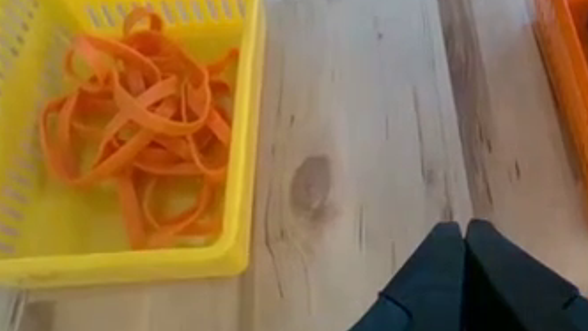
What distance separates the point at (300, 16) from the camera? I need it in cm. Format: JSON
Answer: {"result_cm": 29.2}
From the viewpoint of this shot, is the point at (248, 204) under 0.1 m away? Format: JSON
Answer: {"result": false}
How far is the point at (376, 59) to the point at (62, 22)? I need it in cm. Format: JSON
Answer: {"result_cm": 14.6}
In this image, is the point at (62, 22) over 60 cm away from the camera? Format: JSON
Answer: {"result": false}
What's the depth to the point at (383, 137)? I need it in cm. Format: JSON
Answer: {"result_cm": 25.0}
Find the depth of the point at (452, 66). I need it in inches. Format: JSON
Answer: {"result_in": 10.2}
